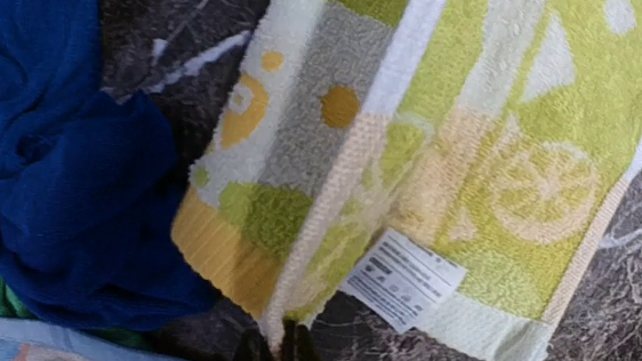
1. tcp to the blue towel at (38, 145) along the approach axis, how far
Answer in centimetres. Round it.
About 7 centimetres.
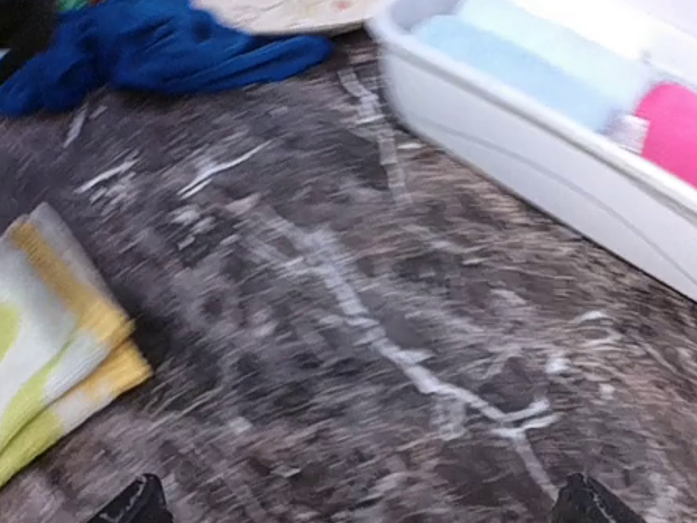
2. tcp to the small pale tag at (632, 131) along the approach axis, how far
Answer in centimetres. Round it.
About 26 centimetres.
